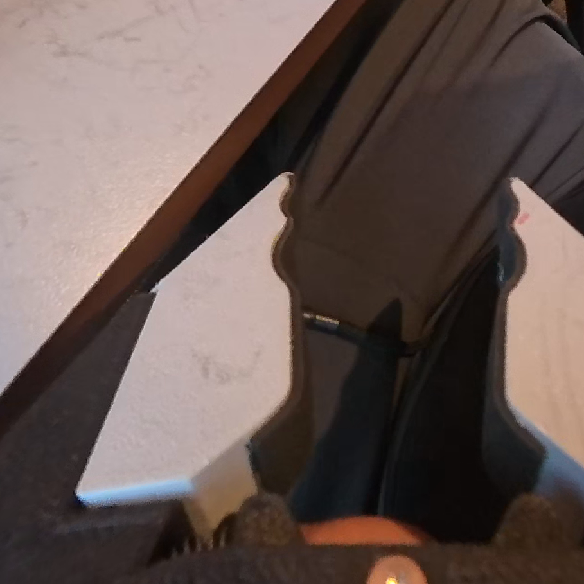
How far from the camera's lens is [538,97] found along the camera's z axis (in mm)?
243

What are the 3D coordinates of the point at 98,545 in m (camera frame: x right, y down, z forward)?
(-0.020, 0.027, 0.066)

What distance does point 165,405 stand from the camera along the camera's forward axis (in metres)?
0.08

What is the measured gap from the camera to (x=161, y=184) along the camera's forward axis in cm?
11.0

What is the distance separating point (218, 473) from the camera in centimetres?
7.1

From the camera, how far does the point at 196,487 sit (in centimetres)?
6.9

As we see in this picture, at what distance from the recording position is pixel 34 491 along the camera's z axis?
7.3 centimetres

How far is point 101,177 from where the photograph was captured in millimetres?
108

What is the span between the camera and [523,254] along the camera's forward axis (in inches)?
3.66

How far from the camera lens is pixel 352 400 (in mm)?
194
